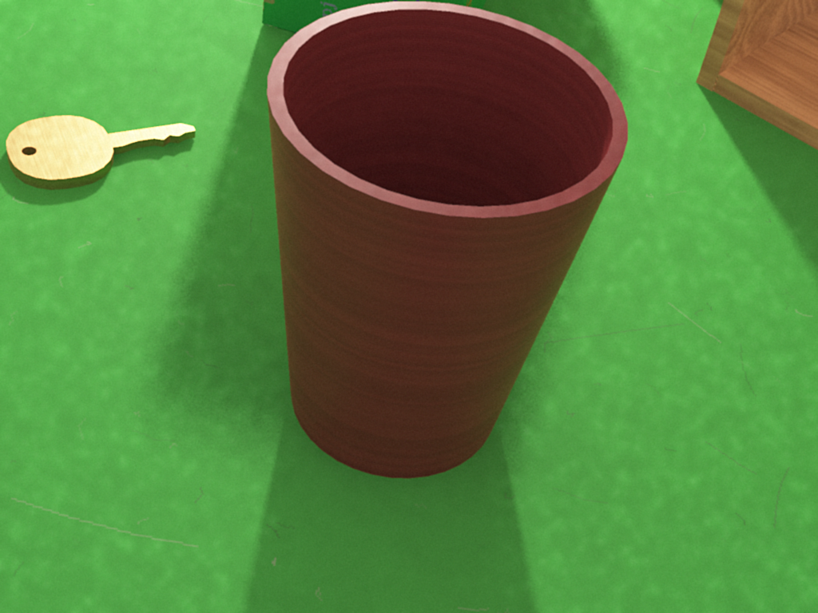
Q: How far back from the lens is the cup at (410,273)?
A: 23.9 cm
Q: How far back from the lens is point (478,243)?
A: 23.3 cm
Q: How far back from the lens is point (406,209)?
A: 22.7 cm
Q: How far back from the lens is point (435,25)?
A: 27.7 cm
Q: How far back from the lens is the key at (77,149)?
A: 35.6 cm
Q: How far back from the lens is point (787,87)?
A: 42.2 cm
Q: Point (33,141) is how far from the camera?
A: 35.6 cm
